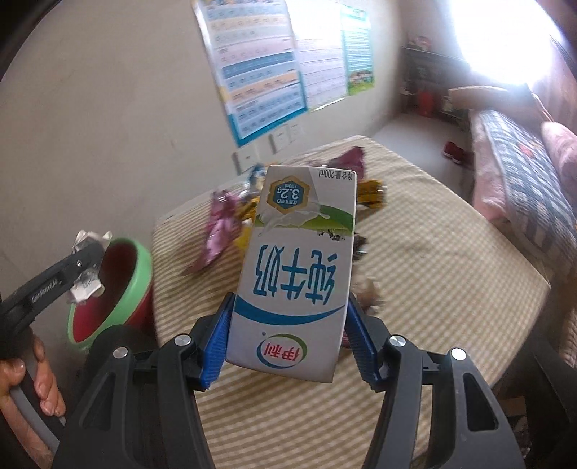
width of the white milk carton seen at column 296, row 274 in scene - 50mm
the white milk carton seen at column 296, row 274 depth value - 99mm
